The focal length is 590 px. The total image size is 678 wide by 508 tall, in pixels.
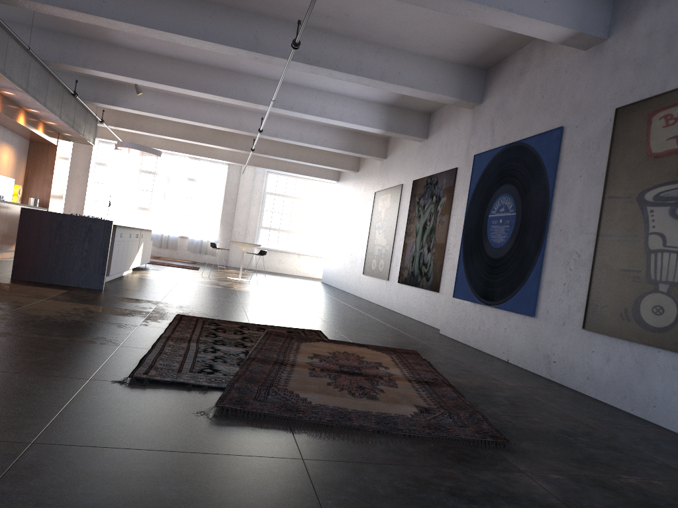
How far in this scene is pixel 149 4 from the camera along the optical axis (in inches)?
295

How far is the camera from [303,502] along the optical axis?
217cm

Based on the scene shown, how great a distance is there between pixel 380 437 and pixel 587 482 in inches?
41.4

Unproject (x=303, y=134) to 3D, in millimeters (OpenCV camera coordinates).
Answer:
(-1426, -3118, 13815)

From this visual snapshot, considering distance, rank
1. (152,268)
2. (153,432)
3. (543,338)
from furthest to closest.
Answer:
(152,268) > (543,338) > (153,432)

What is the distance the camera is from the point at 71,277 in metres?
7.93

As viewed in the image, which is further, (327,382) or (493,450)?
(327,382)

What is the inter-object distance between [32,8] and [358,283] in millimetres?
9526

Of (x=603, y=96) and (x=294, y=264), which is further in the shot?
(x=294, y=264)

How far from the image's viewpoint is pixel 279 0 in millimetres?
7270

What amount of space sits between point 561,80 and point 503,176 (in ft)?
4.70

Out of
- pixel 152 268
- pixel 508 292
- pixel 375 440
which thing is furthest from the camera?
pixel 152 268

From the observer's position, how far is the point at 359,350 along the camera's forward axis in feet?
19.2

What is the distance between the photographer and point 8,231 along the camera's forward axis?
10.6m

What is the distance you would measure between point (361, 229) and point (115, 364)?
478 inches

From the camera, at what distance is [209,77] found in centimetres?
1046

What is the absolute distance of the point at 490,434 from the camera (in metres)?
3.38

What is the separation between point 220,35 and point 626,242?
18.6 ft

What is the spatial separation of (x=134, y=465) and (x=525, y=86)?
6634 mm

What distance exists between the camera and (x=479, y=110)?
8.68 metres

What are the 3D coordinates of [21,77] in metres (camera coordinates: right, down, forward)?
(-5.11, -2.83, 8.75)

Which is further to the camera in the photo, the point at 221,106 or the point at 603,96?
the point at 221,106

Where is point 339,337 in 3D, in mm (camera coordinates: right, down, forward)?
(-277, 821, 6785)
